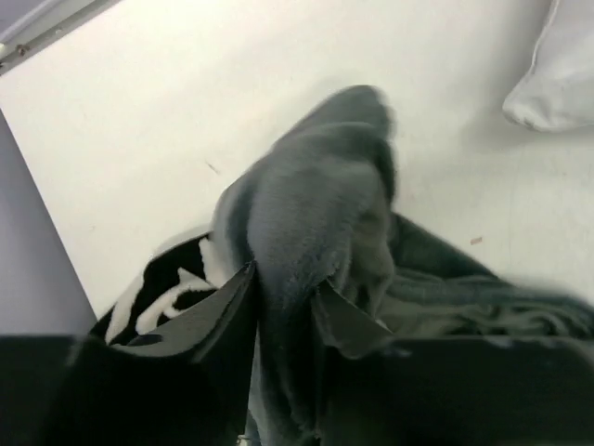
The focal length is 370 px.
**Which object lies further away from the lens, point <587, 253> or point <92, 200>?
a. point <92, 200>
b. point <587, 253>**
a.

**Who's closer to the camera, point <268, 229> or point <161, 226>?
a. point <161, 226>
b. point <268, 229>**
b.

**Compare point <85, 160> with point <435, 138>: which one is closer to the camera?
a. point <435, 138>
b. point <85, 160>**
a.

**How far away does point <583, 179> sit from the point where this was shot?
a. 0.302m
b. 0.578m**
a.

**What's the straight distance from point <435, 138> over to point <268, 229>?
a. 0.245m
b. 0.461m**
a.

